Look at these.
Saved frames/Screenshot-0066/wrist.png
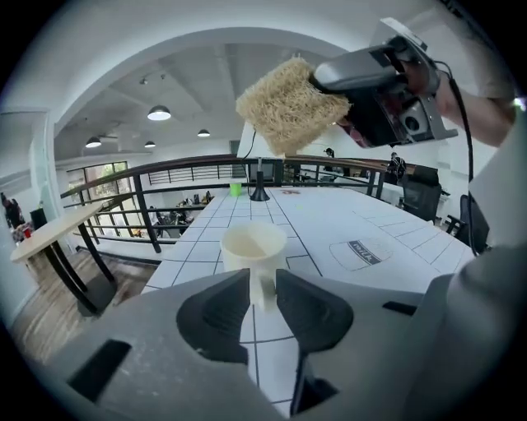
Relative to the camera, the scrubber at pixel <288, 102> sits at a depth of 0.3 feet.
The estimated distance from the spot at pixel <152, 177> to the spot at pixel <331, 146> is 34.6 feet.
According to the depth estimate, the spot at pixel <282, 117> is 0.3 feet from the camera.
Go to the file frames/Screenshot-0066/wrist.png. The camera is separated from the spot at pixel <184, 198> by 22.4 feet.
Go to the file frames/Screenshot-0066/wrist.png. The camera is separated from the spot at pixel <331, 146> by 20.7 feet.
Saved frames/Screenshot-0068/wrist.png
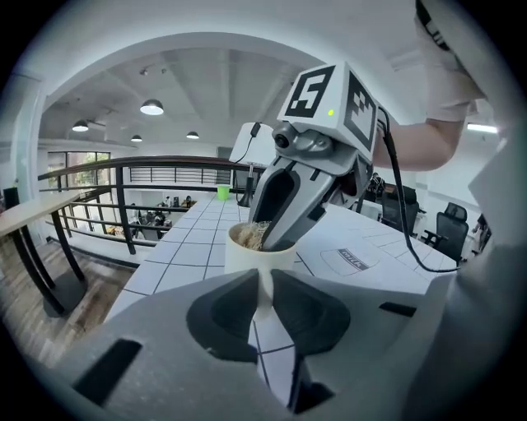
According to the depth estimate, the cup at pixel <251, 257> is 0.4 feet from the camera.
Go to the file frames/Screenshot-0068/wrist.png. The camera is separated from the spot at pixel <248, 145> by 1.5 feet.
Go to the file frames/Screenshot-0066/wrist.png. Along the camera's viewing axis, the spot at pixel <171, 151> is 17.0 feet out.
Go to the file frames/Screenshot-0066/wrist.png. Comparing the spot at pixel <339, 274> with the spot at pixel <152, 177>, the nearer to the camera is the spot at pixel <339, 274>.
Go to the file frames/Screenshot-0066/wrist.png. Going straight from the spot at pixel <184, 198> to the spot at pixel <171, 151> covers 9.4 feet.
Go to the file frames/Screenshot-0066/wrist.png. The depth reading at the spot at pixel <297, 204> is 1.8 feet.
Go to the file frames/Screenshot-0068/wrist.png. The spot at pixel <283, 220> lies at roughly 0.4 feet from the camera.
